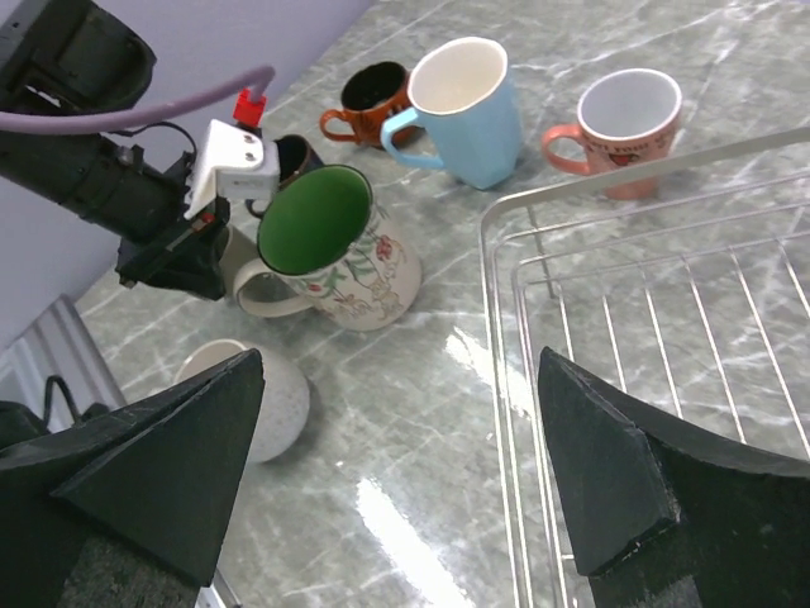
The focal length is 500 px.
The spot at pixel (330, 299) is 7.2 cm above the work surface.
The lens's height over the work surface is 37.7 cm.
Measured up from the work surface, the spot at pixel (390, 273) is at 5.4 cm.
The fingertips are 24.5 cm off the work surface.
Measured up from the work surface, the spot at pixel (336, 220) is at 6.6 cm.
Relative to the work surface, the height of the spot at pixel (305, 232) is 7.0 cm.
